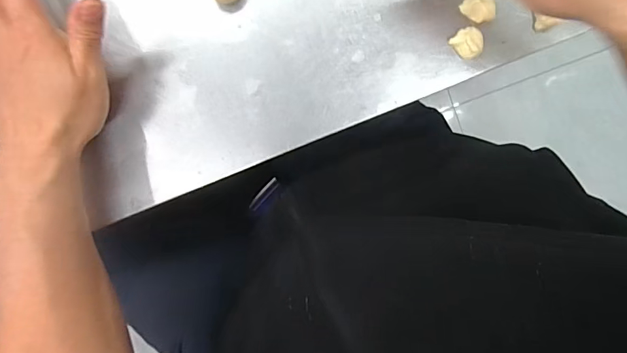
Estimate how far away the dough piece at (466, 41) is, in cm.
38.3
